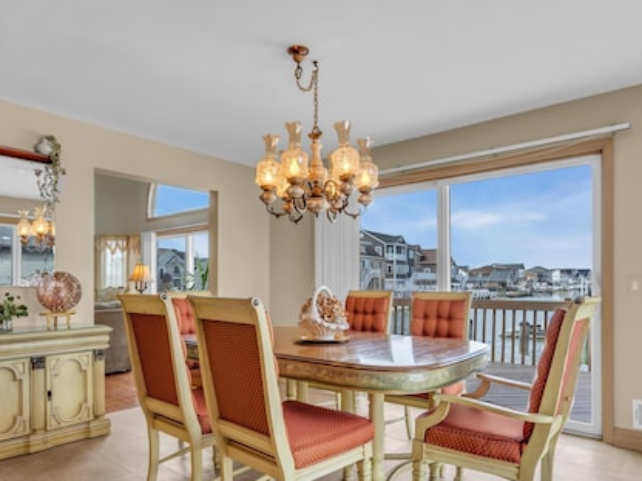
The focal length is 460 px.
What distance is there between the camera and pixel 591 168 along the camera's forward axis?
359 centimetres

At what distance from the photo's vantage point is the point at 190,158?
15.3ft

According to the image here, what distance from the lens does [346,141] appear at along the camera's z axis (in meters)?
2.70

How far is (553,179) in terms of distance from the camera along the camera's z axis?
3793 millimetres

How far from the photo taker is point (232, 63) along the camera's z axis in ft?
9.57

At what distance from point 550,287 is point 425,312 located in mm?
1293

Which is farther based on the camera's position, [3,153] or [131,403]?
[131,403]

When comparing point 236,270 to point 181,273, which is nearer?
point 236,270

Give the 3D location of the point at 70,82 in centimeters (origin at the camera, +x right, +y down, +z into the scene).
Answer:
(-168, -105, 312)

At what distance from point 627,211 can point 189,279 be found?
5918mm

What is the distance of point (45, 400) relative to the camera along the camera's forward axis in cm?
301

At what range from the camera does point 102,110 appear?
361 centimetres

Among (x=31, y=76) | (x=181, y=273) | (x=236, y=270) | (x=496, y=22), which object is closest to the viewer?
(x=496, y=22)

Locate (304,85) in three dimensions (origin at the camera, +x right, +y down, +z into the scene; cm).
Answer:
(-12, -104, 324)

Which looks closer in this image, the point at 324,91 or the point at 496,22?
the point at 496,22

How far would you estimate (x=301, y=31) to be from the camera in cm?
257

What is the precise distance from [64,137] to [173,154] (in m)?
1.03

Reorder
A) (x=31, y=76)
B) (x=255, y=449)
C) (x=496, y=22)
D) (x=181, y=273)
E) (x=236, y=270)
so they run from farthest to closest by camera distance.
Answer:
(x=181, y=273)
(x=236, y=270)
(x=31, y=76)
(x=496, y=22)
(x=255, y=449)

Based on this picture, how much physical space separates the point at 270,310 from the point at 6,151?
298cm

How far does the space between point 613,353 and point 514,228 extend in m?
1.21

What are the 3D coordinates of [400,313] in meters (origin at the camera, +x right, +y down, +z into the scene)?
(0.82, 0.78, 4.85)

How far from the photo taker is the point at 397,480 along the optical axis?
2595mm

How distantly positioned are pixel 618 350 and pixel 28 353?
401cm
